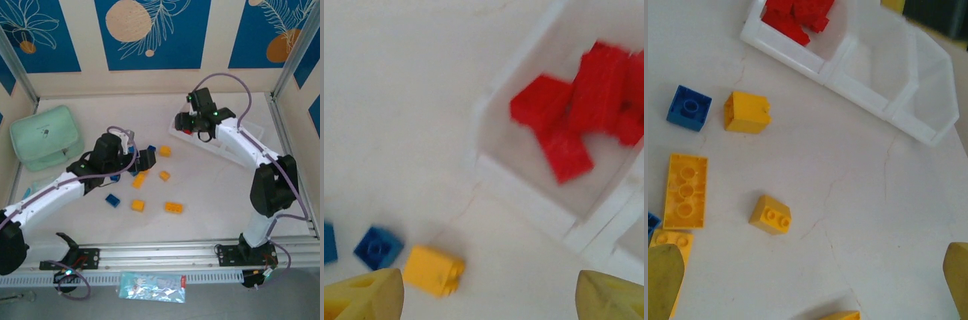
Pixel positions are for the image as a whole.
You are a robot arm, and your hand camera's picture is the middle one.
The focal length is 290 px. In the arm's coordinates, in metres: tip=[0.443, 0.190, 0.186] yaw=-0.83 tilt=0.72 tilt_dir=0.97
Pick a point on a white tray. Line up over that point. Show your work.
White tray: pixel (521, 190)
Where the gripper would land: (526, 260)
Error right in the picture ≈ 0.000 m
Error up in the picture ≈ 0.054 m
Picture right, in the arm's axes = (cos(yaw), sin(yaw)) = (cos(-0.83), sin(-0.83)) = (0.675, -0.738)
Picture up, in the arm's axes = (-sin(yaw), cos(yaw)) = (0.738, 0.675)
Move = error right · picture right + error up · picture up = 0.000 · (0.675, -0.738) + 0.054 · (0.738, 0.675) = (0.040, 0.036) m
New position = tip + move = (0.443, 0.190) + (0.040, 0.036) = (0.483, 0.226) m
Length of the move = √(0.040² + 0.036²) = 0.054 m
Lined up to begin with (within 0.02 m)? 0.054 ≥ 0.02, so no
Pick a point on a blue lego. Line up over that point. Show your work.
Blue lego: pixel (377, 247)
Where the gripper would land: (526, 260)
Error right in the picture ≈ -0.134 m
Error up in the picture ≈ 0.010 m
Picture right, in the arm's axes = (cos(yaw), sin(yaw)) = (cos(-0.83), sin(-0.83)) = (0.675, -0.738)
Picture up, in the arm's axes = (-sin(yaw), cos(yaw)) = (0.738, 0.675)
Move = error right · picture right + error up · picture up = -0.134 · (0.675, -0.738) + 0.010 · (0.738, 0.675) = (-0.083, 0.106) m
New position = tip + move = (0.443, 0.190) + (-0.083, 0.106) = (0.360, 0.296) m
Length of the move = √((-0.083)² + 0.106²) = 0.135 m
Lined up to begin with (within 0.02 m)? 0.135 ≥ 0.02, so no
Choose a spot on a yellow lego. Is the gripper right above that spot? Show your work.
Yellow lego: pixel (434, 270)
Where the gripper would land: (526, 260)
Error right in the picture ≈ -0.073 m
Error up in the picture ≈ -0.008 m
Picture right, in the arm's axes = (cos(yaw), sin(yaw)) = (cos(-0.83), sin(-0.83)) = (0.675, -0.738)
Picture up, in the arm's axes = (-sin(yaw), cos(yaw)) = (0.738, 0.675)
Move = error right · picture right + error up · picture up = -0.073 · (0.675, -0.738) + (-0.008) · (0.738, 0.675) = (-0.055, 0.048) m
New position = tip + move = (0.443, 0.190) + (-0.055, 0.048) = (0.388, 0.238) m
Length of the move = √((-0.055)² + 0.048²) = 0.073 m
Lined up (within 0.02 m)? 0.073 ≥ 0.02, so no
